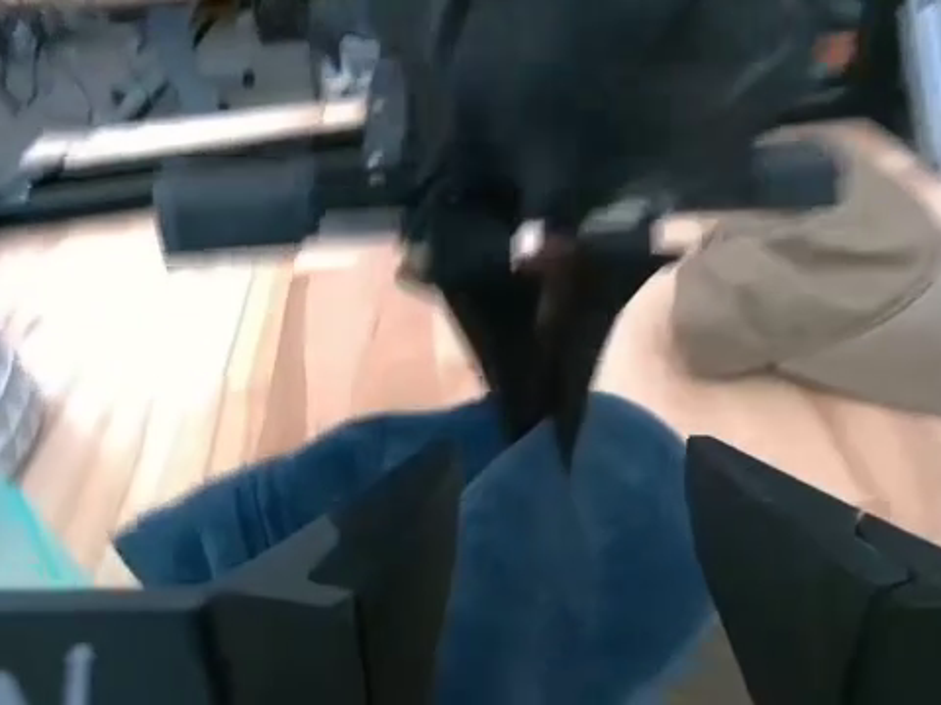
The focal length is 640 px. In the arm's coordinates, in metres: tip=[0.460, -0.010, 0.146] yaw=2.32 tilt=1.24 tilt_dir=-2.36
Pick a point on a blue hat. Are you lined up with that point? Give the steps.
Blue hat: pixel (561, 514)
Going straight down, the gripper lands: below the image
Error right in the image ≈ -0.003 m
Error up in the image ≈ 0.037 m
Image right, in the arm's axes = (cos(yaw), sin(yaw)) = (cos(2.32), sin(2.32)) = (-0.681, 0.732)
Image up, in the arm's axes = (-sin(yaw), cos(yaw)) = (-0.732, -0.681)
Move = error right × image right + error up × image up = -0.003 × (-0.681, 0.732) + 0.037 × (-0.732, -0.681) = (-0.025, -0.027) m
Target = tip + move = (0.460, -0.010) + (-0.025, -0.027) = (0.435, -0.037) m
Distance to move = √((-0.025)² + (-0.027)²) = 0.037 m
Lined up (within 0.02 m)? 0.037 ≥ 0.02, so no
